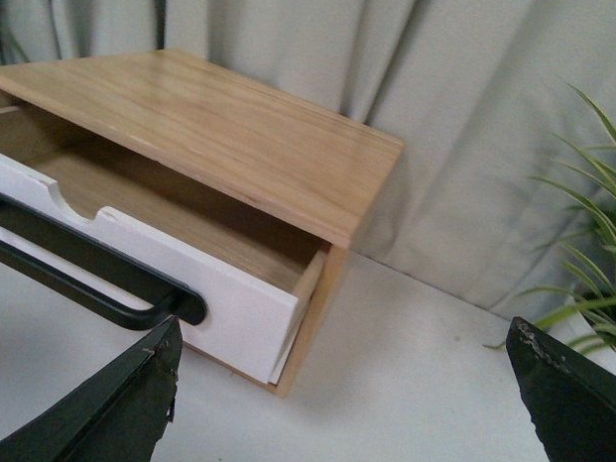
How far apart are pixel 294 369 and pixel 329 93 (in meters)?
0.34

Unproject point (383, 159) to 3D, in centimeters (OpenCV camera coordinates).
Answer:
(8.0, -7.7, 42.5)

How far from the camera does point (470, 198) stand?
52.1cm

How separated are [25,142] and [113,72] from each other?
0.370ft

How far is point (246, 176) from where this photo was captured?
0.31 metres

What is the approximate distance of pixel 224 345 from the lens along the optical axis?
262 mm

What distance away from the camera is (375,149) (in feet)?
1.46

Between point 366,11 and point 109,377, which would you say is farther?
point 366,11

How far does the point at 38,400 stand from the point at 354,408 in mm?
292

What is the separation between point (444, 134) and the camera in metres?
0.48

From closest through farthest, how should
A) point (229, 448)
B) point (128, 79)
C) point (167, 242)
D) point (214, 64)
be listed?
point (167, 242), point (229, 448), point (128, 79), point (214, 64)

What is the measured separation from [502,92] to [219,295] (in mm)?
398

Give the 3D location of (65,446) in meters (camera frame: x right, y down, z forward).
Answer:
(-0.038, 0.034, 0.061)

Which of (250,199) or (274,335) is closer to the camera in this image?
(274,335)

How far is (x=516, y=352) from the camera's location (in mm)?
95

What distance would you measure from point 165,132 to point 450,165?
13.77 inches

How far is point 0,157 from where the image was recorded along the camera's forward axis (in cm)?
26.6

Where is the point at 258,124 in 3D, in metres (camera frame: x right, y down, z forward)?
(-0.051, -0.110, 0.408)

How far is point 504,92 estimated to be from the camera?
1.477 ft

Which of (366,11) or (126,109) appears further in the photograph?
(366,11)

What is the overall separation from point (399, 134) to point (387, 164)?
0.11 metres

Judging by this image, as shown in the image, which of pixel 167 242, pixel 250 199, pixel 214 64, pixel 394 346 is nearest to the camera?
pixel 167 242

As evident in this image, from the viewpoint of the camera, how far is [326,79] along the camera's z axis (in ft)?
1.62
